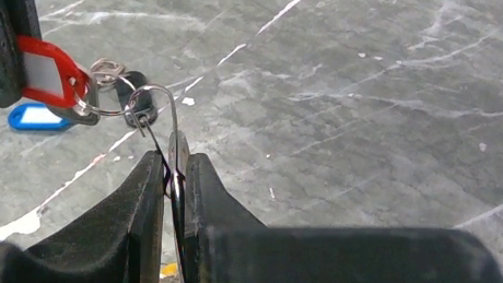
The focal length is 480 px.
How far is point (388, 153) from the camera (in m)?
0.274
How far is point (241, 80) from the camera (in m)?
0.323
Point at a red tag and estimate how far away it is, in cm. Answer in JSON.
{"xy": [55, 78], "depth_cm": 13.3}
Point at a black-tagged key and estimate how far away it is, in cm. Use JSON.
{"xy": [145, 110], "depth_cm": 31.3}
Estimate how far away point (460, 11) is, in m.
0.332
